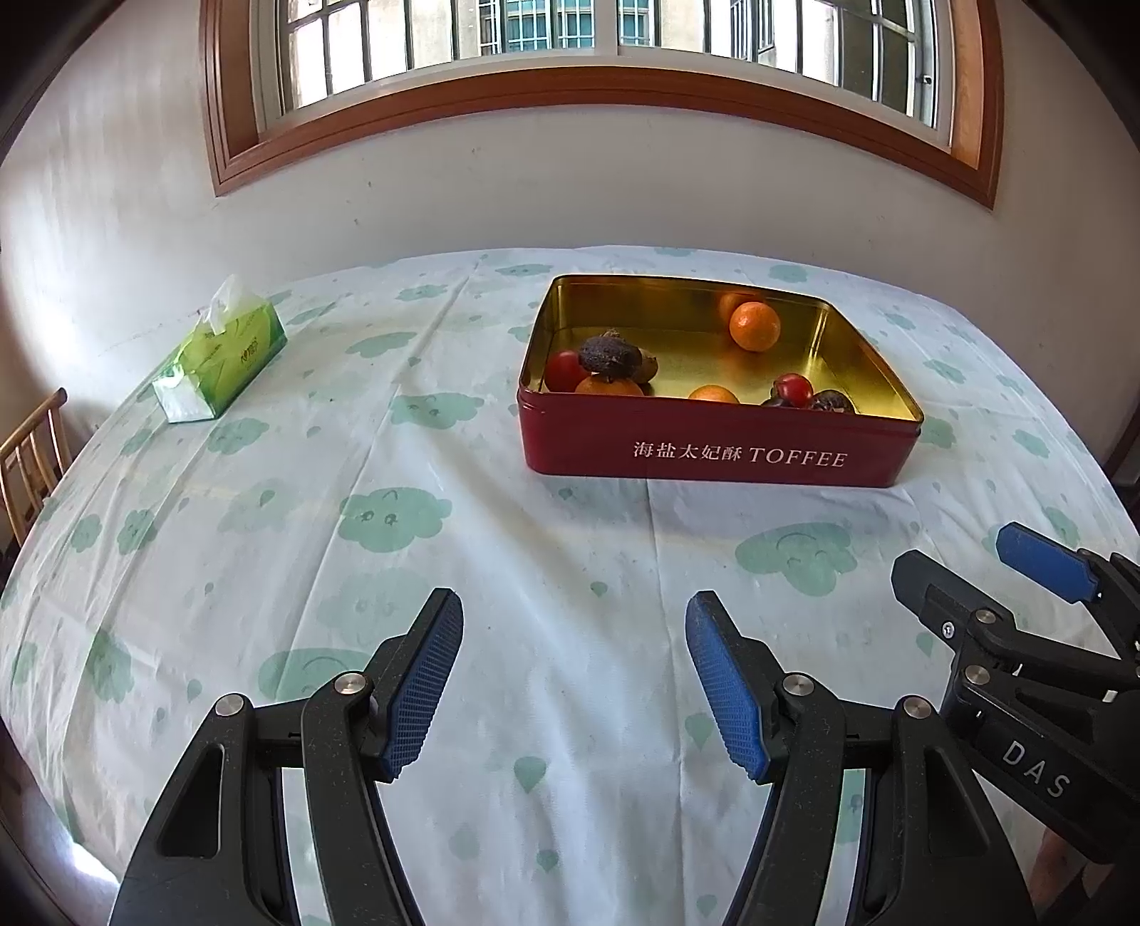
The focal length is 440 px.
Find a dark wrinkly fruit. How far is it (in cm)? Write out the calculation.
Location: (607, 355)
Endpoints: (582, 345), (637, 368)
Apparent size = sqrt((637 - 582)**2 + (368 - 345)**2) = 60 px
True size ~ 3.2 cm
Distance from the camera = focal length * true size / apparent size = 440 * 3.2 / 60 = 23.5 cm
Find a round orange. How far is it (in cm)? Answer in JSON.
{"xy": [754, 326], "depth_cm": 30.9}
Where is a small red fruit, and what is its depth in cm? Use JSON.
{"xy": [563, 371], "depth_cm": 26.6}
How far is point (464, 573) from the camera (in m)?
0.194
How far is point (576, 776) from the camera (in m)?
0.130
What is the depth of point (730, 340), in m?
0.345
